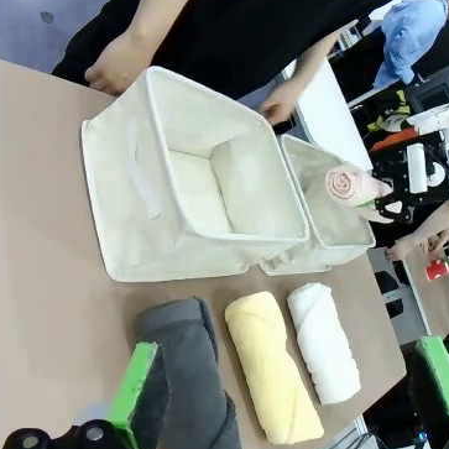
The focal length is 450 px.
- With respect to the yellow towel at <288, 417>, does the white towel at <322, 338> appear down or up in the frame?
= up
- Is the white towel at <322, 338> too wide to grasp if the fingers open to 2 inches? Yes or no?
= Yes
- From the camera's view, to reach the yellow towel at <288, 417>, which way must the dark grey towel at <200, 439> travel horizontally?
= right
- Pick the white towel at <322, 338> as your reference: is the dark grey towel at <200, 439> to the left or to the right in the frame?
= left
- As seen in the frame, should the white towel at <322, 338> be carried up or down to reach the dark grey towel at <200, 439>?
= down
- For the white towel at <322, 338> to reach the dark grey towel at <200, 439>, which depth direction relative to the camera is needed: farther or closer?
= closer
